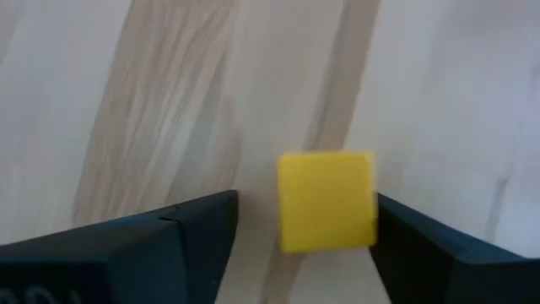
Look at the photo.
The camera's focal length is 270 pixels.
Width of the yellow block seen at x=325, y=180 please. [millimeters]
31

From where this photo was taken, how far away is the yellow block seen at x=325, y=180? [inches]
3.5

